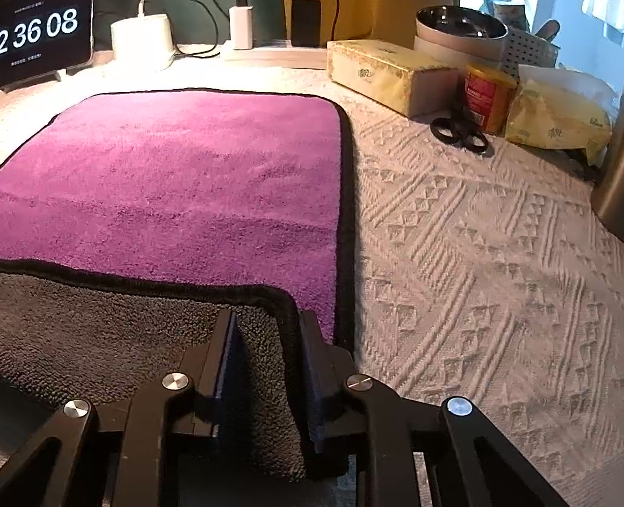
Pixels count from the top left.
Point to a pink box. I can't find the pink box in this picture.
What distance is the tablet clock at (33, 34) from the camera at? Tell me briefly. The depth of the tablet clock at (33, 34) is 29.6 centimetres.
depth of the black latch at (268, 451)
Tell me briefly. This photo doesn't show any black latch.
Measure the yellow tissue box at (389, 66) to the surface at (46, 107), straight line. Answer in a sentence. The yellow tissue box at (389, 66) and the surface at (46, 107) sit about 39.9 centimetres from each other.
